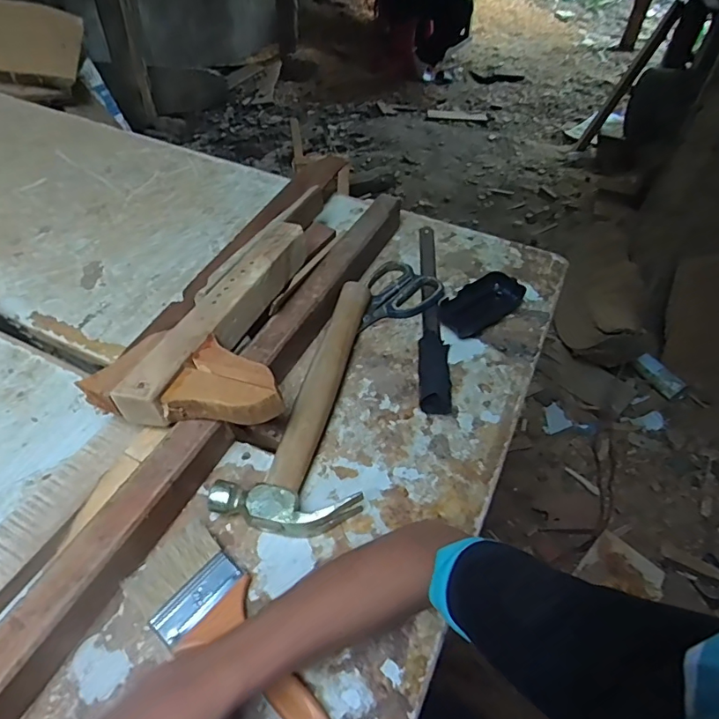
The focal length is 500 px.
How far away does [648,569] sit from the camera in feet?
3.790

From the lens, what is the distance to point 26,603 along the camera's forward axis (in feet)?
1.093

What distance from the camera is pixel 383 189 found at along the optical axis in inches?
91.88

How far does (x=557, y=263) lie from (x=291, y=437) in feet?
1.464

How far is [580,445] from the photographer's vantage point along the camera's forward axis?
54.26 inches

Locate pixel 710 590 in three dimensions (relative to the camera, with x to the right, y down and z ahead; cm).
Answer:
(81.9, 54.0, 117.0)

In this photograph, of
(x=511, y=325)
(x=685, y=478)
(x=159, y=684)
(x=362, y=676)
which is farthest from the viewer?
(x=685, y=478)

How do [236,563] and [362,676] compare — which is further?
[236,563]

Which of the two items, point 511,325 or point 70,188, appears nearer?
point 511,325

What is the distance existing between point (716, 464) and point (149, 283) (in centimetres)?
151.2

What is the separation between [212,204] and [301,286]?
283 mm

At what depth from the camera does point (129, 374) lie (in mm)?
429

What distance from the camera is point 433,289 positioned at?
0.622m

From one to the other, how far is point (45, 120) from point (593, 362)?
1469 millimetres

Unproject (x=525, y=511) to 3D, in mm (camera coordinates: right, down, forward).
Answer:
(411, 376, 1242)

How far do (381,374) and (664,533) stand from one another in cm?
109.0

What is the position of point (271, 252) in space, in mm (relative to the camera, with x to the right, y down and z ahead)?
(-94, -115, 540)

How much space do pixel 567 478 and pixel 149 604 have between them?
46.72 inches

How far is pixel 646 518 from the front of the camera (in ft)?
4.079

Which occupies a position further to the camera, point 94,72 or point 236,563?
point 94,72

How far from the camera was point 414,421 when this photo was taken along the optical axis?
499 mm

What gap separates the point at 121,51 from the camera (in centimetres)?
231.2

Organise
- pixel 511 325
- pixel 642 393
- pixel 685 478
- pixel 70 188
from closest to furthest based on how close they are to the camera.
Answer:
pixel 511 325, pixel 70 188, pixel 685 478, pixel 642 393
